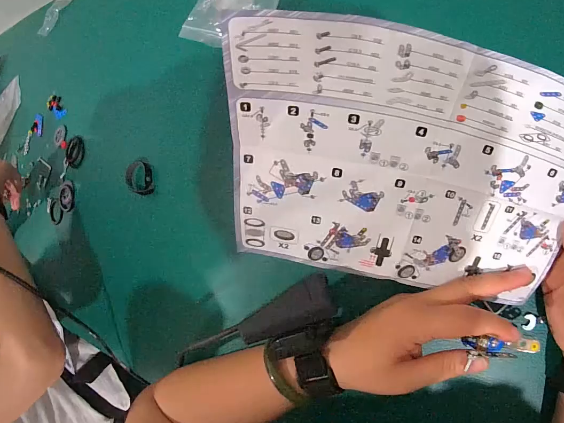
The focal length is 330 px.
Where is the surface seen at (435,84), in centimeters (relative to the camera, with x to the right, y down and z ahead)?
(7.1, -6.1, 13.5)

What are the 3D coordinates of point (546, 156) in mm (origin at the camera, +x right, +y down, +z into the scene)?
(145, -32, 137)

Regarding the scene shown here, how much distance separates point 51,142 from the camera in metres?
0.422

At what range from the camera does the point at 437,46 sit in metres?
0.120

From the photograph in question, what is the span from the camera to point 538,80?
112mm

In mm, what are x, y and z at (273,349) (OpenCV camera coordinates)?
(-8, 97, 219)

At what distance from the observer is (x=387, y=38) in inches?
4.94

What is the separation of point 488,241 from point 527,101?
0.332 feet

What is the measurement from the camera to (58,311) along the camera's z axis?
38.1cm

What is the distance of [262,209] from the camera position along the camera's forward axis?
217 millimetres

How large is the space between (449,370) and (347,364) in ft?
0.226

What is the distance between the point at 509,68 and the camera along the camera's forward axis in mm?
114

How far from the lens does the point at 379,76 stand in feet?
0.467

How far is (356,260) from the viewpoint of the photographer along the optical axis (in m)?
0.222
